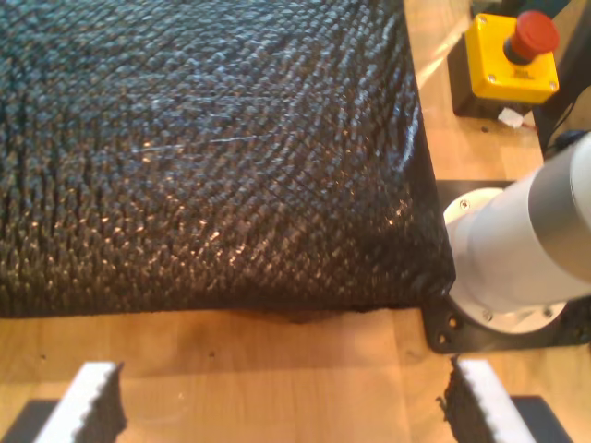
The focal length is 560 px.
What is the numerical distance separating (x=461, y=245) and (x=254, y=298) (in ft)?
0.65

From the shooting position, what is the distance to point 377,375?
1.399 ft

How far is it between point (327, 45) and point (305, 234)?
152 mm

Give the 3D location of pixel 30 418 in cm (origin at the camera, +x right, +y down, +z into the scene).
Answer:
(-5.1, 3.7, 10.9)

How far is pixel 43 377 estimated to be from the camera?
1.248 feet

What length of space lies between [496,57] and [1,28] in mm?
373

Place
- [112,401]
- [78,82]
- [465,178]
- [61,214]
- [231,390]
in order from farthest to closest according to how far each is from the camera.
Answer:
1. [465,178]
2. [231,390]
3. [78,82]
4. [61,214]
5. [112,401]

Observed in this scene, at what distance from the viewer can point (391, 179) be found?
0.37 meters

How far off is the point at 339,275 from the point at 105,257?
13.7 centimetres

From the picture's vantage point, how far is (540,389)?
0.45m

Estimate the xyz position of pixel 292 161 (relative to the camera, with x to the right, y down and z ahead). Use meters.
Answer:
(-0.003, -0.041, 0.362)

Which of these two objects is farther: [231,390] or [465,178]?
[465,178]

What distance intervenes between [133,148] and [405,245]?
18.0 centimetres

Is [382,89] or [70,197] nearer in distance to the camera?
[70,197]

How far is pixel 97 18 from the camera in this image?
377 mm

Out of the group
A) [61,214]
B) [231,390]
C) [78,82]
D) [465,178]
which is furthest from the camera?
[465,178]

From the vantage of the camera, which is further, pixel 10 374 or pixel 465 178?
pixel 465 178

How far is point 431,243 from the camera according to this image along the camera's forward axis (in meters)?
0.37

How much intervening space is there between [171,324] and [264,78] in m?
0.19

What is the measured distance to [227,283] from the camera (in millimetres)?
329

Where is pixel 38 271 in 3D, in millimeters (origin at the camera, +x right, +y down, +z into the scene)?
(-141, 25, 310)

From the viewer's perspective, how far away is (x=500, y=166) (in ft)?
1.68

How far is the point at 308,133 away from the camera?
1.229ft
